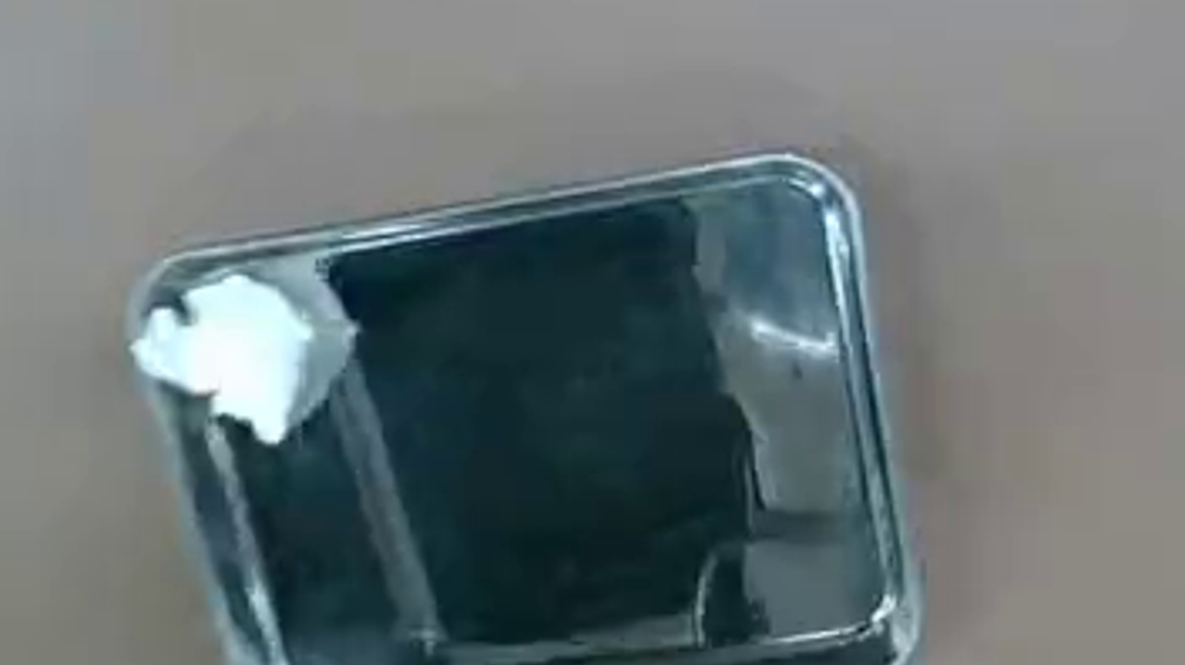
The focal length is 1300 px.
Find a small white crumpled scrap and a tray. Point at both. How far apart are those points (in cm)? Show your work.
Small white crumpled scrap: at (243, 350), depth ~ 47.6 cm
Tray: at (532, 451), depth ~ 48.2 cm
Gap in the image plane ~ 11.2 cm
Depth gap = 48.2 - 47.6 = 0.6 cm
Distance = sqrt(gap in the image plane**2 + depth gap**2) = sqrt(11.2**2 + 0.6**2) = 11.2 cm
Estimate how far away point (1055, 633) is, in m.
0.49
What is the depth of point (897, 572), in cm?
48.8
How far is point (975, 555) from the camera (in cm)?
48.8
